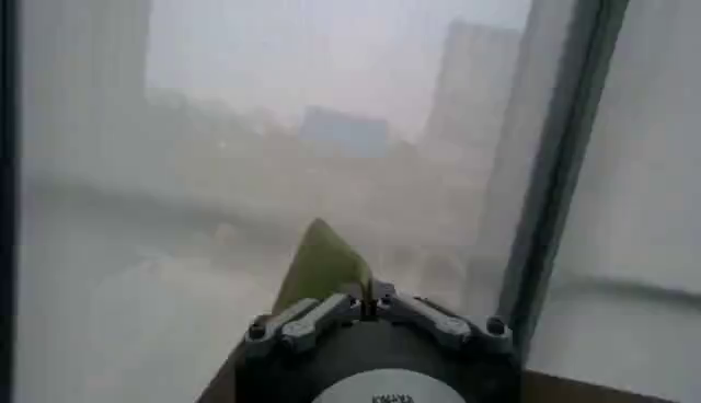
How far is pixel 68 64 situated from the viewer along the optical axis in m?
0.728

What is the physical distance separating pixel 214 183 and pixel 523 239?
68.7cm

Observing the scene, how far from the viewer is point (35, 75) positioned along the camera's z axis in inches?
28.86

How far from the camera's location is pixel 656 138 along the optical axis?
2.397 ft

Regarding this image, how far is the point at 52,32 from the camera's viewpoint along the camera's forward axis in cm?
71.4

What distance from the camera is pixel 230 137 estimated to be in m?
0.762

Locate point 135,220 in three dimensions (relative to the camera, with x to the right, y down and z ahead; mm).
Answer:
(-470, 41, 793)

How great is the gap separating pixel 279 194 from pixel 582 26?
69.3cm

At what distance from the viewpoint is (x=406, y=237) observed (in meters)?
0.799

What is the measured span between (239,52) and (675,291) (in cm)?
106.0

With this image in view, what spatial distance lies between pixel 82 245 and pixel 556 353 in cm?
111.3

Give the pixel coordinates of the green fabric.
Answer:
(320, 265)

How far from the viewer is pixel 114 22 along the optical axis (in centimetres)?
70.7

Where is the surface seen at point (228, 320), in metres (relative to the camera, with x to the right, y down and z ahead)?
(-0.277, 0.274, 0.832)

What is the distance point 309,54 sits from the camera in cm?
72.5
